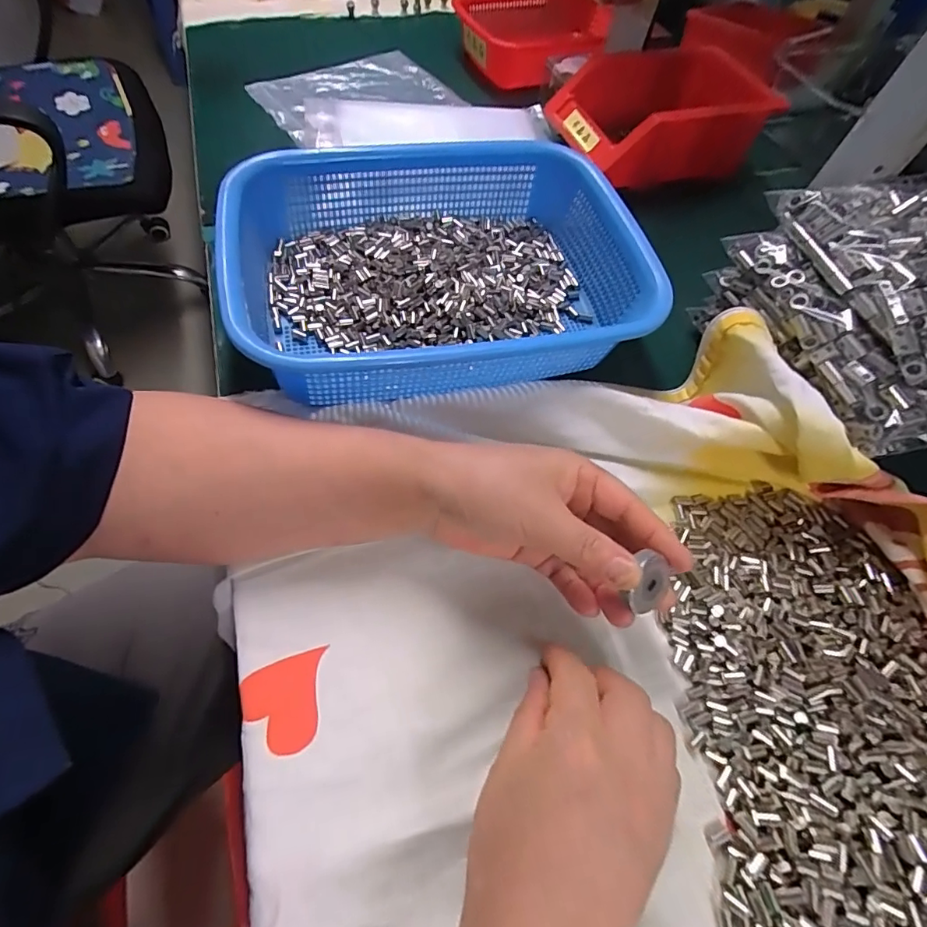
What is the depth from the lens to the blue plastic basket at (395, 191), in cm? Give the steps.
Edge pixels: (217, 297), (669, 277)
Actual span across the line of sight: about 33.2 cm
Span in the image = sqrt((669 - 217)^2 + (297 - 277)^2) = 452 px
Focal length: about 510 px
Depth = focal length * actual span / span in the image = 510 * 33.2 / 452 = 37.5 cm
